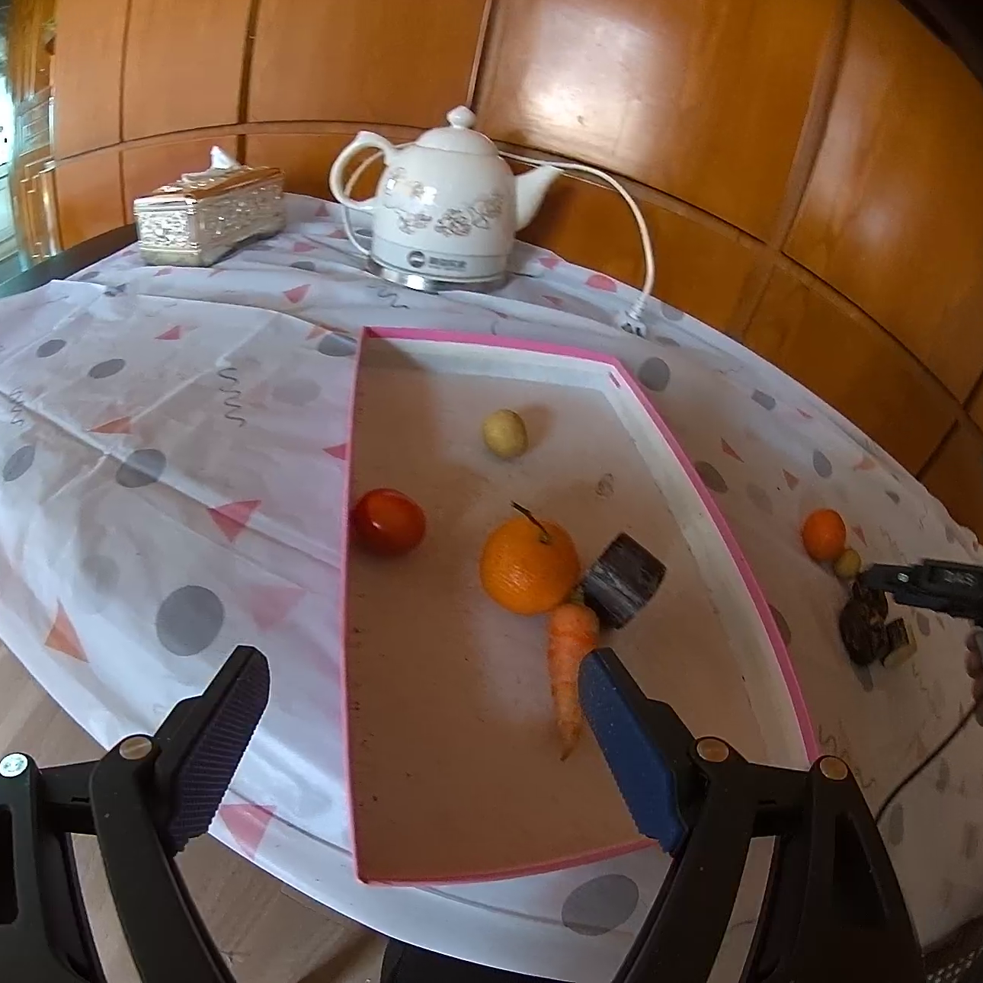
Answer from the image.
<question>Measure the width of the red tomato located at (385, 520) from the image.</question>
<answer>30mm</answer>
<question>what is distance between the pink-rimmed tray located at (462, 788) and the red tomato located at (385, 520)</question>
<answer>106mm</answer>
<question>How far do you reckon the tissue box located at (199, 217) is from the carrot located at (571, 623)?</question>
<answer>526mm</answer>
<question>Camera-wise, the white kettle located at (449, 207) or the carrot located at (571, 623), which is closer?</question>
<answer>the carrot</answer>
